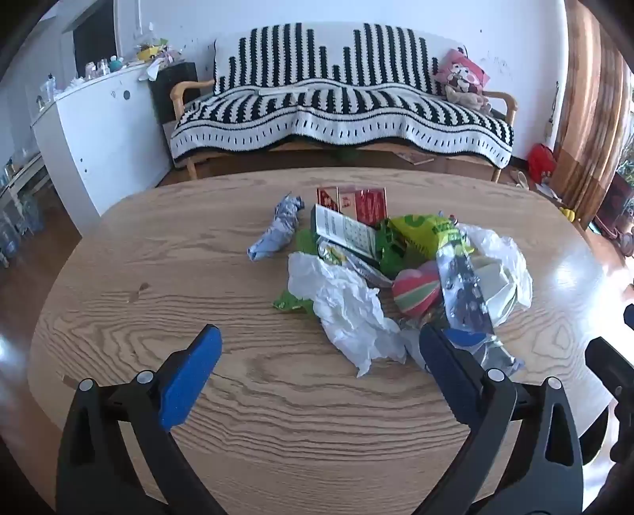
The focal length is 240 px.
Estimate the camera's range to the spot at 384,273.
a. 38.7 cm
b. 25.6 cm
b. 25.6 cm
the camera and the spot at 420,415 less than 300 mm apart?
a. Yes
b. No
a. Yes
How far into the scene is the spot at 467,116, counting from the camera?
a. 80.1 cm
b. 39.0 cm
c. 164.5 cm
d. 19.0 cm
a. 80.1 cm
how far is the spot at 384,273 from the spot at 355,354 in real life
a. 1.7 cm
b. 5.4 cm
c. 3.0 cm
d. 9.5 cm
d. 9.5 cm
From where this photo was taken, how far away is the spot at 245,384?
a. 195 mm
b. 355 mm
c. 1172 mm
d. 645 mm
a. 195 mm
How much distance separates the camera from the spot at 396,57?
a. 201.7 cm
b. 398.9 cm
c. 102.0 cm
c. 102.0 cm
